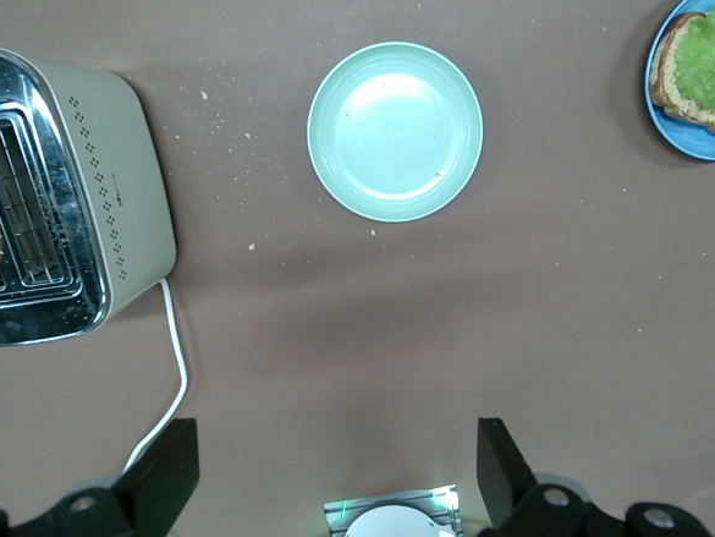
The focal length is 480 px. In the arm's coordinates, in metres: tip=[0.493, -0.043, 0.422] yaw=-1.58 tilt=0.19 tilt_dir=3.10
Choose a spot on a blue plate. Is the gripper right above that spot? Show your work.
Blue plate: pixel (396, 115)
Where the gripper would land: (362, 204)
Gap right in the image ≈ 0.041 m
Gap up in the image ≈ 0.101 m
Image right, in the arm's axes = (cos(yaw), sin(yaw)) = (cos(-1.58), sin(-1.58)) = (-0.009, -1.000)
Image up, in the arm's axes = (-sin(yaw), cos(yaw)) = (1.000, -0.009)
Move = gap right × image right + gap up × image up = 0.041 × (-0.009, -1.000) + 0.101 × (1.000, -0.009) = (0.101, -0.042) m
Goal = tip + move = (0.493, -0.043) + (0.101, -0.042) = (0.594, -0.085) m
Length of the move = √(0.101² + (-0.042)²) = 0.109 m
Lined up (within 0.02 m)? 0.109 ≥ 0.02, so no
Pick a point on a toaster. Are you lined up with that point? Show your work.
Toaster: pixel (67, 173)
Where the gripper would land: (362, 204)
Gap right in the image ≈ -0.238 m
Gap up in the image ≈ 0.063 m
Image right, in the arm's axes = (cos(yaw), sin(yaw)) = (cos(-1.58), sin(-1.58)) = (-0.009, -1.000)
Image up, in the arm's axes = (-sin(yaw), cos(yaw)) = (1.000, -0.009)
Move = gap right × image right + gap up × image up = -0.238 × (-0.009, -1.000) + 0.063 × (1.000, -0.009) = (0.065, 0.237) m
Goal = tip + move = (0.493, -0.043) + (0.065, 0.237) = (0.558, 0.194) m
Length of the move = √(0.065² + 0.237²) = 0.246 m
Lined up (within 0.02 m)? 0.246 ≥ 0.02, so no
